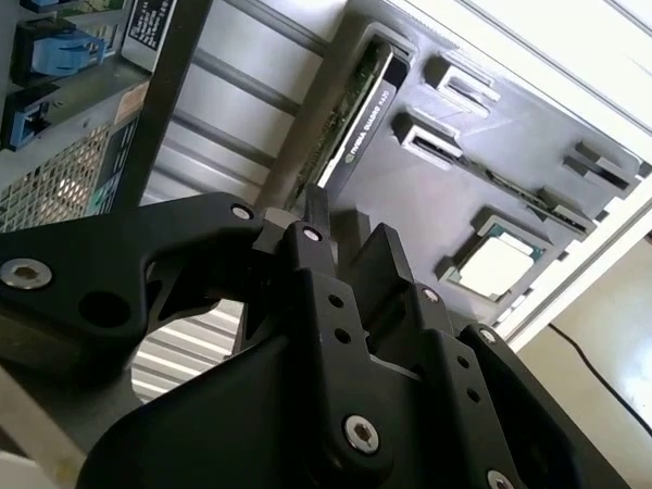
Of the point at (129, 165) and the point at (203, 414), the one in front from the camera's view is the point at (203, 414).
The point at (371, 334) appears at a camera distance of 0.12 m.
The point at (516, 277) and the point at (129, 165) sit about 0.27 m from each other.
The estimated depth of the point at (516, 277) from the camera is 0.31 m.
